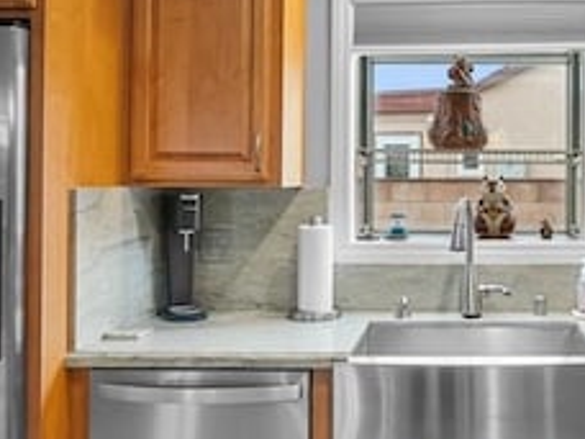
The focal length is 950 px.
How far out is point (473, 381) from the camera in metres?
2.60

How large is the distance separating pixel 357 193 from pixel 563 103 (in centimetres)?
82

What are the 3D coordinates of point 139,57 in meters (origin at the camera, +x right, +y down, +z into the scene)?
(-0.46, -0.50, 3.05)

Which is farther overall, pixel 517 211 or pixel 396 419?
pixel 517 211

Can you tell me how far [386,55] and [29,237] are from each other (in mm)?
1470

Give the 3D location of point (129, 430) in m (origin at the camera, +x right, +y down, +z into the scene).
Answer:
(-0.43, 0.57, 2.76)

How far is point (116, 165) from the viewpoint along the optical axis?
9.89ft

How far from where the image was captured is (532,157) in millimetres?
3388

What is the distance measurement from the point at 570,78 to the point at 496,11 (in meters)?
0.36

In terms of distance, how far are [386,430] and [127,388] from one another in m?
0.72

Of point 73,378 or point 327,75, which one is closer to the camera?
point 73,378

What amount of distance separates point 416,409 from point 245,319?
2.81 feet

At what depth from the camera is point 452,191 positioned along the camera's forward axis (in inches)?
136

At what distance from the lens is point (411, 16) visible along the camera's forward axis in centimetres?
338

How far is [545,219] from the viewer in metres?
3.37

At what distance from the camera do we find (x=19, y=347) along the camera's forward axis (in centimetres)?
254

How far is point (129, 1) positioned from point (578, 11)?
1529 mm

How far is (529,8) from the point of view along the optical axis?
330 cm

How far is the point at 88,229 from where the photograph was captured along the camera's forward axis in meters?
2.84

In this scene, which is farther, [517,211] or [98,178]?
[517,211]

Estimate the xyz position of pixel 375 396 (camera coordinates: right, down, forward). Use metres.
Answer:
(0.24, 0.49, 2.66)
